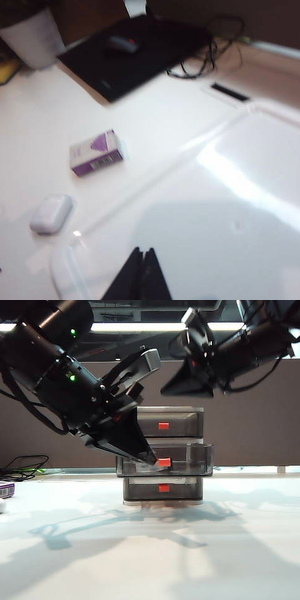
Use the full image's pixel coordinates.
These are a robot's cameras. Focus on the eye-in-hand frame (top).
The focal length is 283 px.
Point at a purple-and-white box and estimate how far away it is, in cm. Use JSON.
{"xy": [96, 153], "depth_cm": 42.5}
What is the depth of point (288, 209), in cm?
29.5
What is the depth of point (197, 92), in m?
0.518
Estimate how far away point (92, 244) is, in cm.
33.9
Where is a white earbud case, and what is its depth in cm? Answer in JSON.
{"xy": [51, 214], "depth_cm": 37.1}
